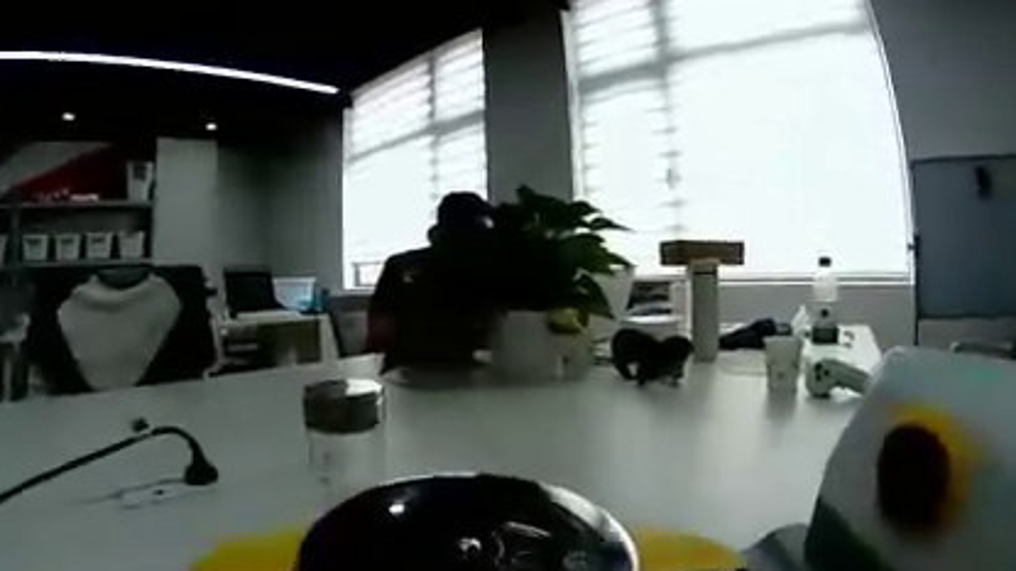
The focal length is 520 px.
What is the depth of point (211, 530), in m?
0.34
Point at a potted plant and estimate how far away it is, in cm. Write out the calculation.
Location: (554, 258)
Opposite edges: (560, 199), (560, 368)
Size in the image = 368 - 199 = 169 px
Physical size ≈ 31.3 cm
Distance = focal length · physical size / size in the image = 520 · 31.3 / 169 = 96.3 cm
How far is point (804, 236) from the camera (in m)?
1.96
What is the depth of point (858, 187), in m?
1.75
